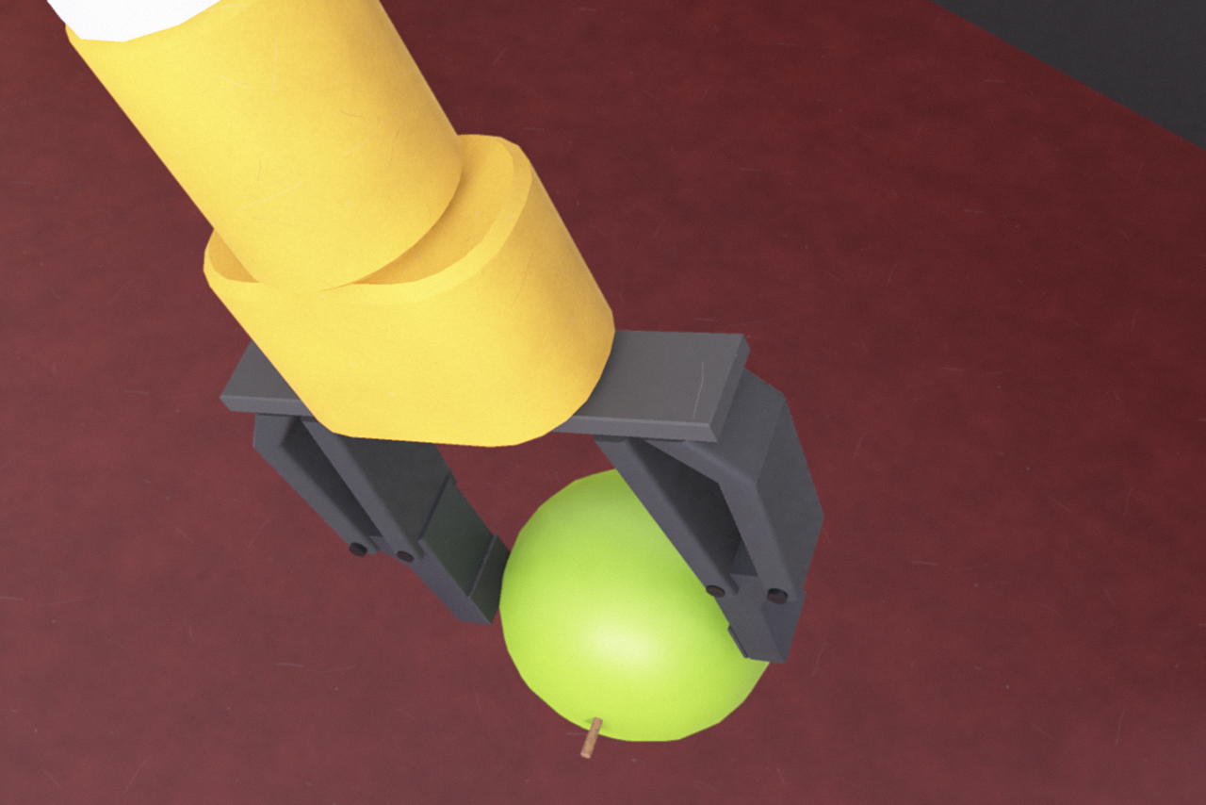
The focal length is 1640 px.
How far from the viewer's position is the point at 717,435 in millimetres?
323

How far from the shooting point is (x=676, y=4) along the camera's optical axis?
2.299 meters

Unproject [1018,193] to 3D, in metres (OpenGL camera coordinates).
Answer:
(0.518, 0.260, -2.042)

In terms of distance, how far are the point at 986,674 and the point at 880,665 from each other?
0.101 metres

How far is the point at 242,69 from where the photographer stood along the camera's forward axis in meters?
0.265

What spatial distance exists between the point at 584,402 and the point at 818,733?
1217mm

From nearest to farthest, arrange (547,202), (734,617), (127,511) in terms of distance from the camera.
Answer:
(547,202), (734,617), (127,511)

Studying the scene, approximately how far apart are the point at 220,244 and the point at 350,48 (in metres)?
0.068

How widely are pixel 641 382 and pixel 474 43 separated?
6.397ft

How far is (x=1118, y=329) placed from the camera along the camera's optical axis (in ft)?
6.171

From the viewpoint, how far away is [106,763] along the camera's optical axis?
144.7cm

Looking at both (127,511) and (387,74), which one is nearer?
(387,74)

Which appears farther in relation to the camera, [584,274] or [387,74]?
[584,274]

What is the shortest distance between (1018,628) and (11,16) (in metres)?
1.542

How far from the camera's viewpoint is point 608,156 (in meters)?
2.059

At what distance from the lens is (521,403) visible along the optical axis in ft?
1.059

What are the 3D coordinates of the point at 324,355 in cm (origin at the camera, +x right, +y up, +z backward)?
(-5.5, 0.9, -32.6)

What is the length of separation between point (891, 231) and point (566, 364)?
170.9cm

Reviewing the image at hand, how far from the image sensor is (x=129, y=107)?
0.908 feet

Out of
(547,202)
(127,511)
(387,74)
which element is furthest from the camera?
(127,511)

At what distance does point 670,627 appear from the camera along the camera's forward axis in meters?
0.399

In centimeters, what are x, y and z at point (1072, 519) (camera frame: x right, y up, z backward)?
(48.2, -12.0, -168.3)
